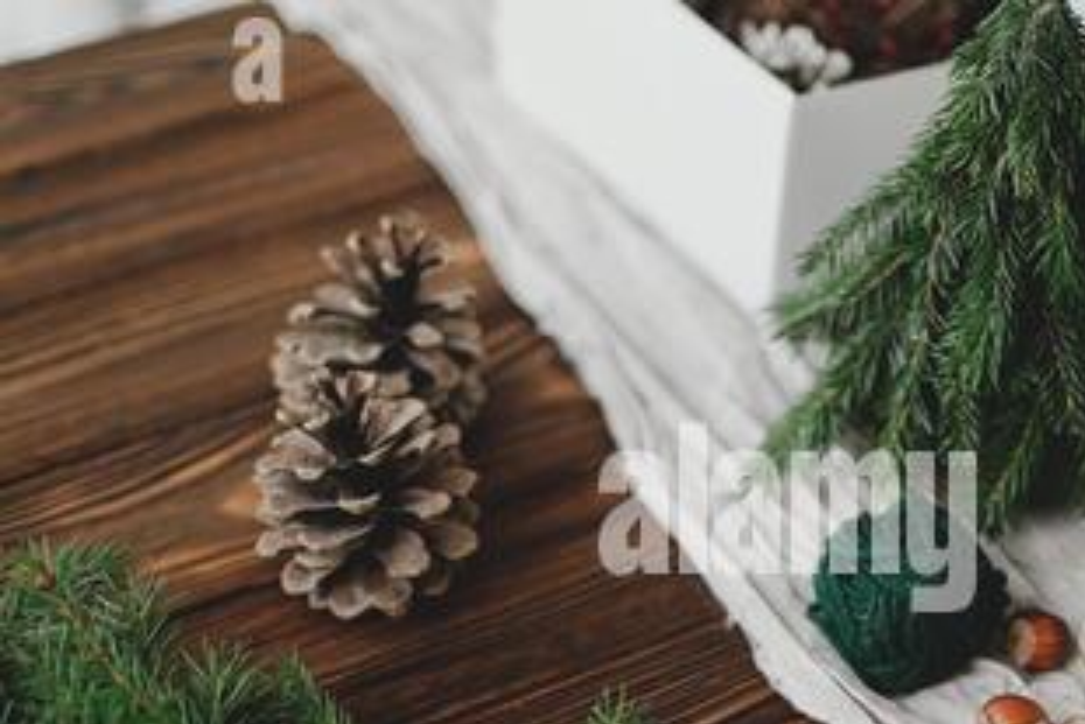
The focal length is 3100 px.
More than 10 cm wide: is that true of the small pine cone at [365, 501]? no
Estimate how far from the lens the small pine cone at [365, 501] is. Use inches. 37.2 in
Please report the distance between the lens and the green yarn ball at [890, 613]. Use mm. 941 mm
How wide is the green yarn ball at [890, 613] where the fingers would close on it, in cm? 5.6 cm
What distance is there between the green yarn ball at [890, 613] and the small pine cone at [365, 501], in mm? 164 mm
